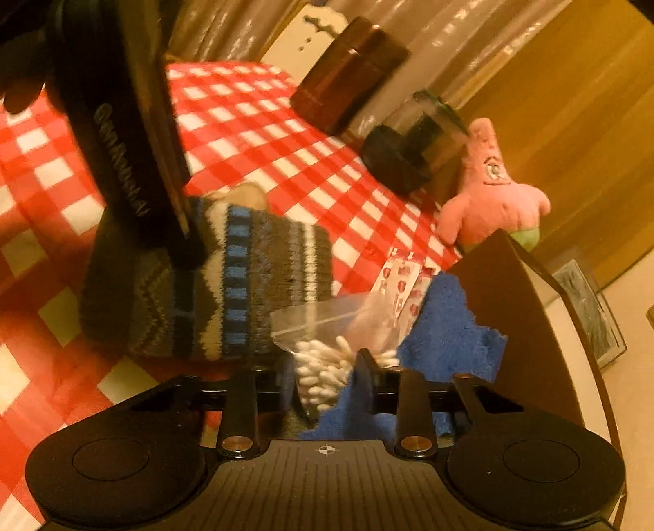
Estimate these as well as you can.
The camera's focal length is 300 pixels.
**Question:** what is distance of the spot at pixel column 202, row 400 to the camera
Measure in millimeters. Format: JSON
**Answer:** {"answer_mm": 76}

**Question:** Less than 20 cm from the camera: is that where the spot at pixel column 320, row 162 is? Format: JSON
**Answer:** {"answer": false}

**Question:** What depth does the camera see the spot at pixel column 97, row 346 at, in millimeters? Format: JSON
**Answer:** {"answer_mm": 101}

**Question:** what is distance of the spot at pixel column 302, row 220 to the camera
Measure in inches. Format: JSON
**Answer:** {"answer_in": 9.2}

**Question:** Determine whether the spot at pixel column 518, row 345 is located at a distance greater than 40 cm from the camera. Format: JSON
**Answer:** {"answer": false}

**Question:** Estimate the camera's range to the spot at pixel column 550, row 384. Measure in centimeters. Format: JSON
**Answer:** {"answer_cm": 17.3}

